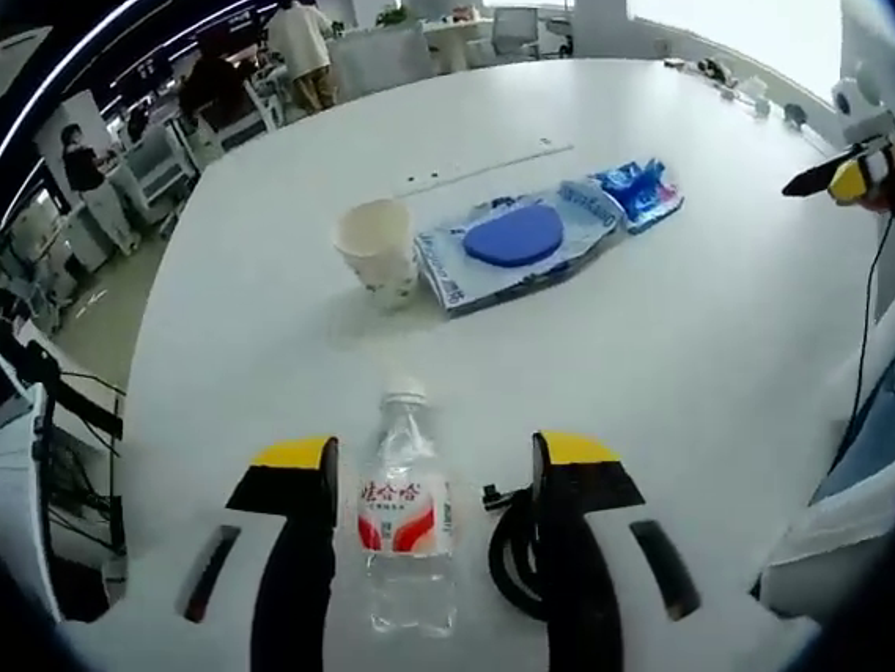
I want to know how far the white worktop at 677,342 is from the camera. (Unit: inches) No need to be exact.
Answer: around 9 inches
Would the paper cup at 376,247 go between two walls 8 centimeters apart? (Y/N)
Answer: Y
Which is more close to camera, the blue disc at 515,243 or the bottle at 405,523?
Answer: the bottle
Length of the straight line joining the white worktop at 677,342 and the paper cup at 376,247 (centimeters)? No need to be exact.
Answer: around 27 centimeters
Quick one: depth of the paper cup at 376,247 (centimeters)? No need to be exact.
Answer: around 25 centimeters
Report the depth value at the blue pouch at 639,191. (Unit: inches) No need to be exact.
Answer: around 13 inches
